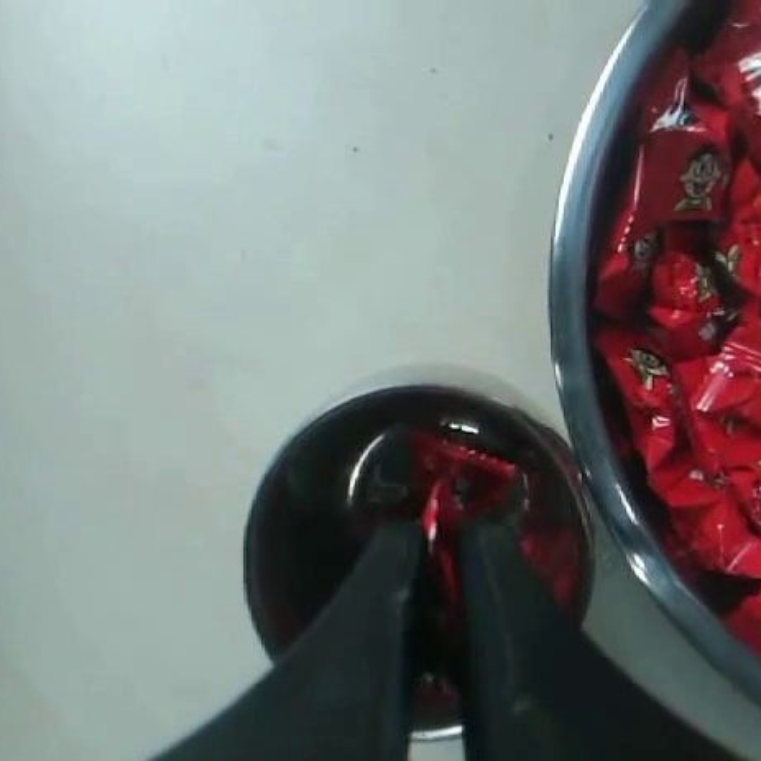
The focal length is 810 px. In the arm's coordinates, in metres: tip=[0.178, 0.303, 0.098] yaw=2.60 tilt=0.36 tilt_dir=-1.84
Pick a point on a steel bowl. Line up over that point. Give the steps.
Steel bowl: pixel (604, 152)
Spot straight below the gripper: (476, 470)
Offset right in the image ≈ 0.031 m
Offset up in the image ≈ 0.083 m
Image right, in the arm's axes = (cos(yaw), sin(yaw)) = (cos(2.60), sin(2.60)) = (-0.857, 0.516)
Image up, in the arm's axes = (-sin(yaw), cos(yaw)) = (-0.516, -0.857)
Move = offset right × image right + offset up × image up = 0.031 × (-0.857, 0.516) + 0.083 × (-0.516, -0.857) = (-0.069, -0.055) m
New position = tip + move = (0.178, 0.303) + (-0.069, -0.055) = (0.109, 0.248) m
Length of the move = √((-0.069)² + (-0.055)²) = 0.088 m
Lined up already (within 0.02 m)? 0.088 ≥ 0.02, so no
